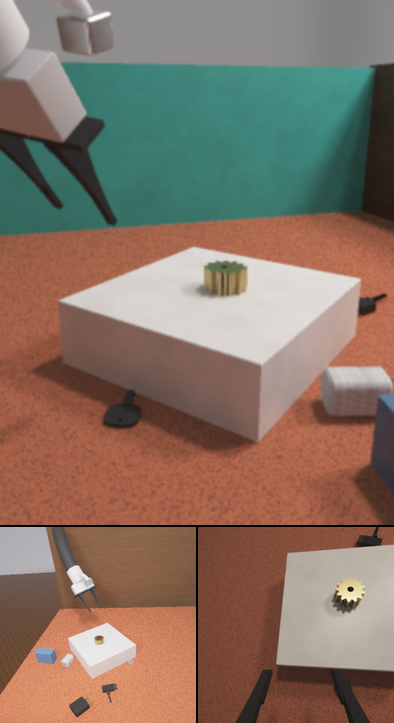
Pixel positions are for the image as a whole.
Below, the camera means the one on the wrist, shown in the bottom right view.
depth check: the bolt at pixel (375,532) beyond the box at pixel (357,628)? Yes or no?
Answer:
yes
I want the depth gap: how far behind the gear at pixel (348,595) is pixel (210,577)?
Answer:
by 174 mm
closer to camera: pixel (304,644) or the plug at pixel (368,541)?
Answer:
Pixel (304,644) sits closer.
what is distance of pixel (244,527) to the camera
Answer:
Looks like 413 mm.
Estimate the camera's range to pixel (385,614).
Answer:
Its depth is about 199 mm.
Tell me the distance between the camera and pixel (336,651).
Answer:
194 mm from the camera.
Tell me the distance between the camera and pixel (248,661).
Answer:
I'd estimate 277 mm.
